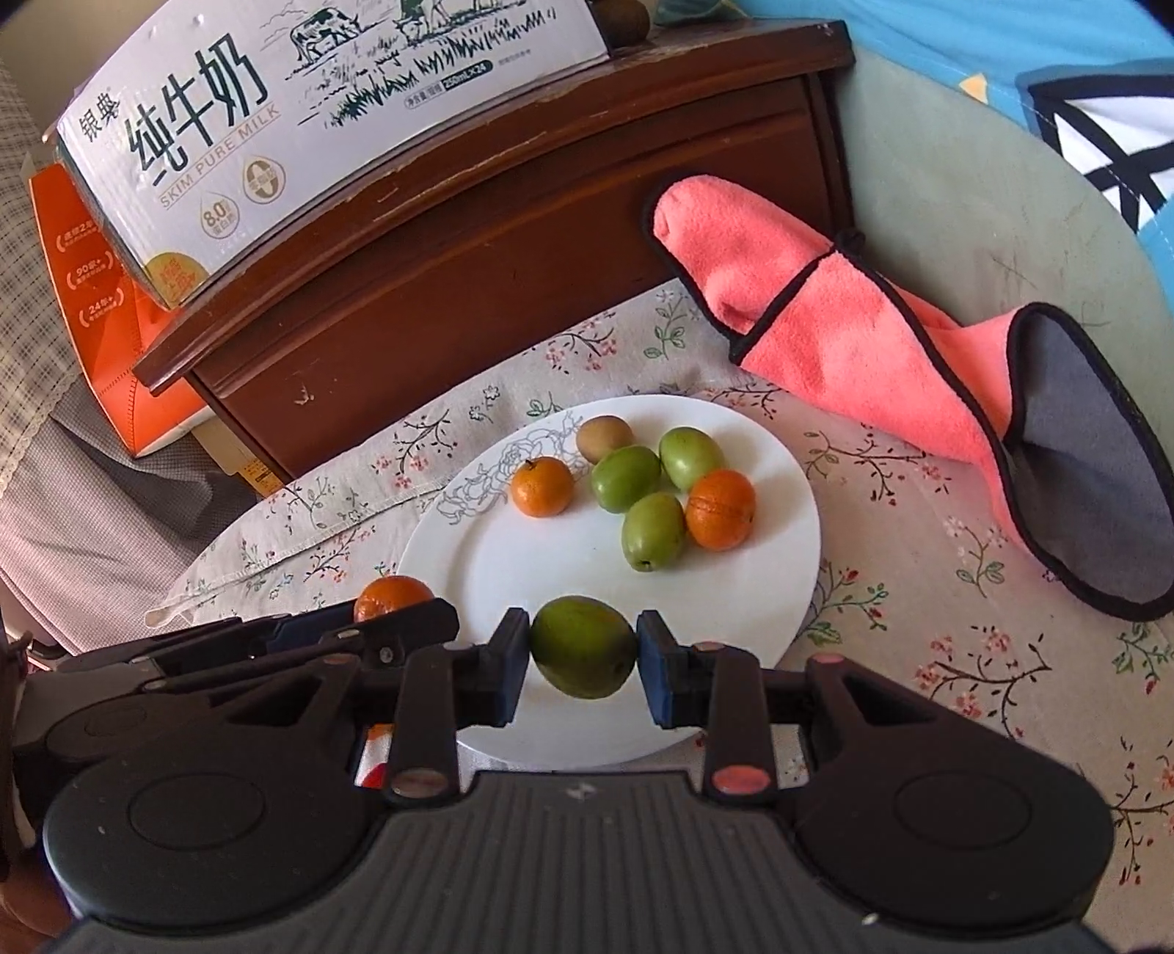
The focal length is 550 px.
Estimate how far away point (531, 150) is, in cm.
23.6
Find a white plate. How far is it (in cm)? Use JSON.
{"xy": [486, 558], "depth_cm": 27.4}
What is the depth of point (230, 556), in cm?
36.0
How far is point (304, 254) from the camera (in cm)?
24.8
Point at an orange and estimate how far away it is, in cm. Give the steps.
Pixel: (719, 511)
Opposite edges: (712, 550), (728, 468)
Span in the image = √((728 - 712)² + (550 - 468)²) = 84 px
Real span ≈ 3.3 cm
Distance = focal length × real span / span in the image = 550 × 3.3 / 84 = 21.6 cm
